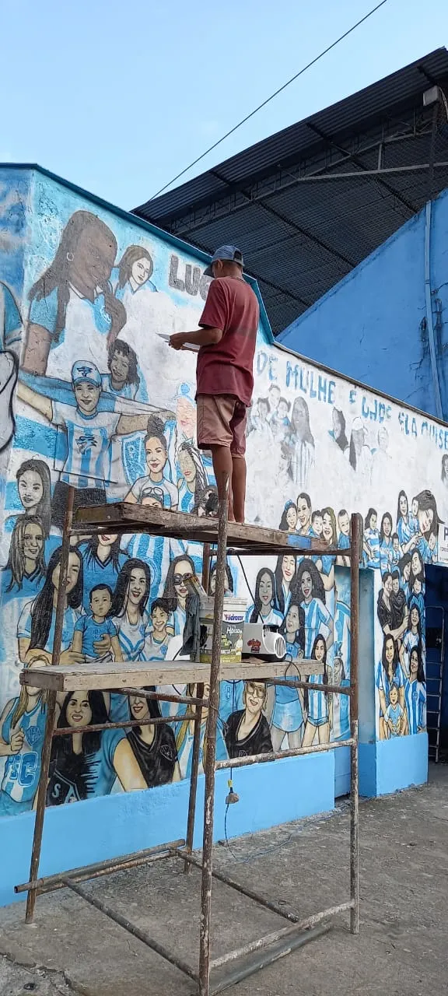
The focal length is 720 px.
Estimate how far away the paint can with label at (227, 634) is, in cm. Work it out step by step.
Edges: (225, 596), (225, 663)
Physical size ≈ 39.4 cm
Size in the image = 663 - 596 = 67 px
Depth = focal length × physical size / size in the image = 720 × 39.4 / 67 = 423.4 cm
